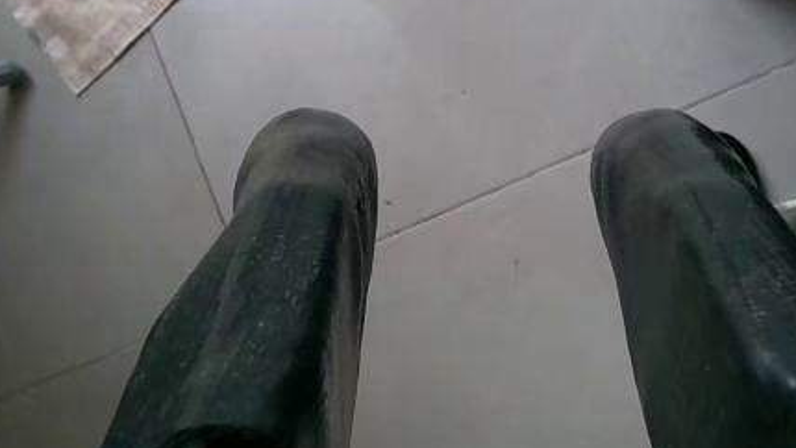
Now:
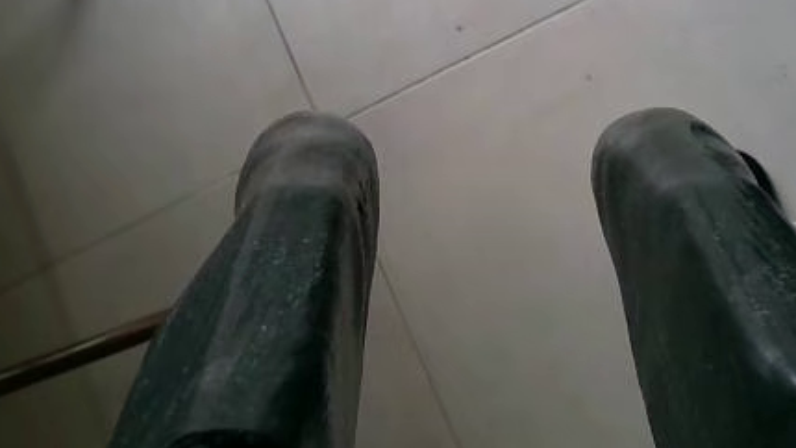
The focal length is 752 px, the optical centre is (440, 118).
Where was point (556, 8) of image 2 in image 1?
[486, 187]
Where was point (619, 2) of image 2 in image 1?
[548, 187]
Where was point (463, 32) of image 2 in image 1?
[394, 204]
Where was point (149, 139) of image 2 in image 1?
[76, 286]
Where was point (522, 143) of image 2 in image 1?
[450, 320]
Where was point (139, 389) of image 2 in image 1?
on the gripper
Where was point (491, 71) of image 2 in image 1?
[421, 246]
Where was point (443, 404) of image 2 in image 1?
out of view
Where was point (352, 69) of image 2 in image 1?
hidden
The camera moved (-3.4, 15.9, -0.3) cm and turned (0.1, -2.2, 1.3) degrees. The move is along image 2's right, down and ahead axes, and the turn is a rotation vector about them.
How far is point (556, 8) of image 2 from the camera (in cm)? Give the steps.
Match in image 1: (486, 187)
Lens distortion: small
With the camera's turn undone = (486, 187) rotated by (-0.1, 2.2, -1.3) degrees = (517, 187)
Disparity in y = 187 - 8 = 179 px
Pixels from centre = 187 - 118 = 69 px
Depth = (focal length * move down - pixels from centre * move ahead) / disparity = (752 * 15.9 - 69 * (-0.3)) / 179 = (11956.8 - (-20.7)) / 179 = 11977.5 / 179 = 66.9 cm
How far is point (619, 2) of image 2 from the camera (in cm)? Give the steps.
Match in image 1: (548, 187)
Lens distortion: small
With the camera's turn undone = (548, 187) rotated by (-0.1, 2.2, -1.3) degrees = (579, 186)
Disparity in y = 186 - 2 = 184 px
Pixels from centre = 186 - 118 = 68 px
Depth = (focal length * move down - pixels from centre * move ahead) / disparity = (752 * 15.9 - 68 * (-0.3)) / 184 = (11956.8 - (-20.4)) / 184 = 11977.2 / 184 = 65.1 cm
